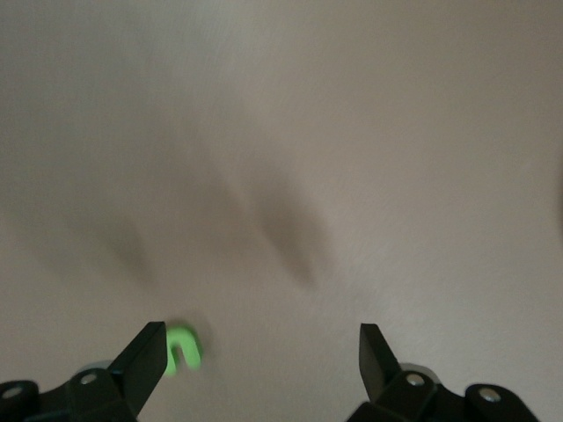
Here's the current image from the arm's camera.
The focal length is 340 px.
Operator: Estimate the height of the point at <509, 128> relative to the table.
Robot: About 0.0 in
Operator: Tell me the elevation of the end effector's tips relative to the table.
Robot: About 1.3 in
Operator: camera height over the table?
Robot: About 7.4 in
